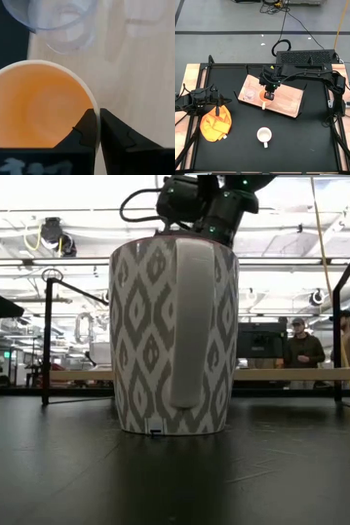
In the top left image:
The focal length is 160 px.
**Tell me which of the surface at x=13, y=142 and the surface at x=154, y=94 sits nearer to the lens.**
The surface at x=13, y=142.

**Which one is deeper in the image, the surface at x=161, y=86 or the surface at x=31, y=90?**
The surface at x=161, y=86.

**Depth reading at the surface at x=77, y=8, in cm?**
19.3 cm.

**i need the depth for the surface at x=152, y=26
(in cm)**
19.3 cm.

